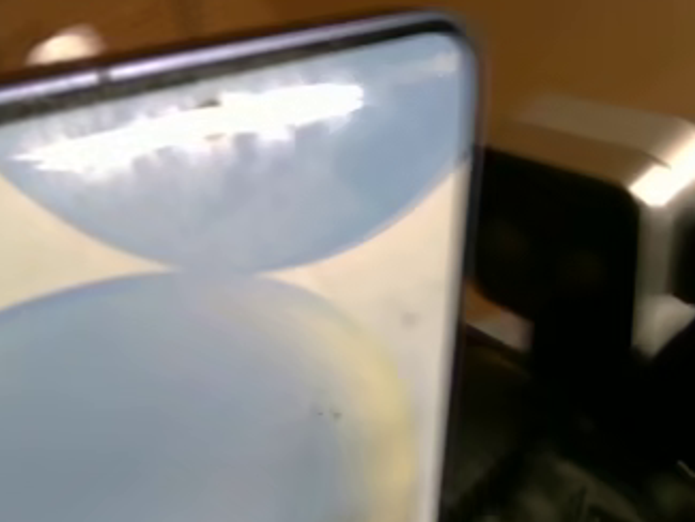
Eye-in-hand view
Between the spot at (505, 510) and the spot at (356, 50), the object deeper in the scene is the spot at (505, 510).
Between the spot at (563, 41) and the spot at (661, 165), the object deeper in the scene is the spot at (563, 41).
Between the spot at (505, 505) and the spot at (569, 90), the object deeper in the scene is the spot at (569, 90).
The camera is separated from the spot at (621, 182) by 12 centimeters.
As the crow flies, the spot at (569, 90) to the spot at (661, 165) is 71 centimeters.
